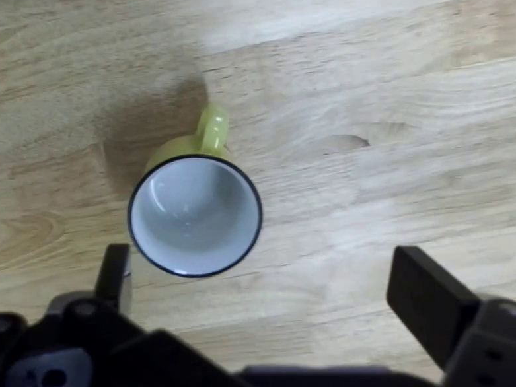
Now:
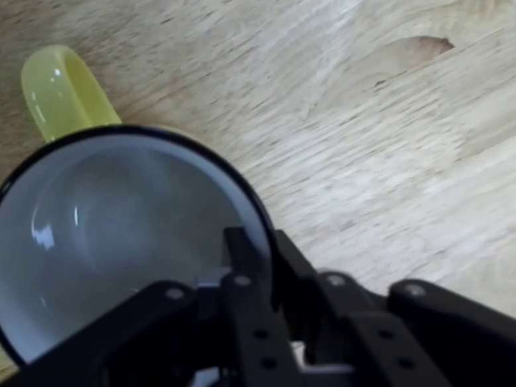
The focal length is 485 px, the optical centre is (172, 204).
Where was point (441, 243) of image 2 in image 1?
[331, 242]
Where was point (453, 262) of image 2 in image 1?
[335, 252]
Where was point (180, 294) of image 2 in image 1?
on the gripper
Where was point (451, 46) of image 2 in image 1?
[368, 144]
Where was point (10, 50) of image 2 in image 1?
[129, 85]
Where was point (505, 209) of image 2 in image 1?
[369, 233]
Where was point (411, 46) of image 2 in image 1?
[347, 139]
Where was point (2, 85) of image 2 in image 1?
[119, 103]
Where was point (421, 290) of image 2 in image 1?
on the gripper
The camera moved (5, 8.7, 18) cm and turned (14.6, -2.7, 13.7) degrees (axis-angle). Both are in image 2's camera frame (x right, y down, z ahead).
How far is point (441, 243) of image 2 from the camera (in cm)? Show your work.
Match in image 1: (331, 242)
Lens distortion: small
With the camera's turn undone = (331, 242) rotated by (-14.6, 2.7, -13.7) degrees = (384, 327)
Disparity in y = 327 − 243 = 84 px
Pixels from centre = 327 − 204 = 123 px
Depth = (focal length × move down − pixels from centre × move ahead) / disparity = (485 × 8.7 − 123 × 18) / 84 = (4219.5 − 2214) / 84 = 2005.5 / 84 = 23.9 cm
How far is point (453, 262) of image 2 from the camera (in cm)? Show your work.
Match in image 1: (335, 252)
Lens distortion: small
With the camera's turn undone = (335, 252) rotated by (-14.6, 2.7, -13.7) degrees = (392, 337)
Disparity in y = 337 − 262 = 75 px
Pixels from centre = 337 − 204 = 133 px
Depth = (focal length × move down − pixels from centre × move ahead) / disparity = (485 × 8.7 − 133 × 18) / 75 = (4219.5 − 2394) / 75 = 1825.5 / 75 = 24.3 cm
